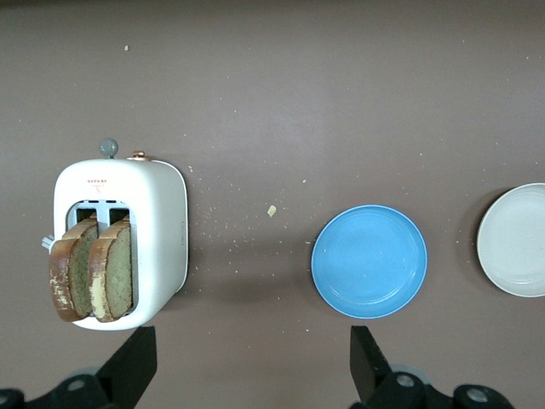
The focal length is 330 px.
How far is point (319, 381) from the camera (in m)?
0.604
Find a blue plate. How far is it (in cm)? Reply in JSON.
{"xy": [370, 256], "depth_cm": 57.5}
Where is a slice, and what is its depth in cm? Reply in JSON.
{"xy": [69, 256], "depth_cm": 34.9}
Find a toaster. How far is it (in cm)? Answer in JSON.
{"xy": [139, 187], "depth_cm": 40.7}
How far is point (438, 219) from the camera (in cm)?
57.5
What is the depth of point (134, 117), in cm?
55.2
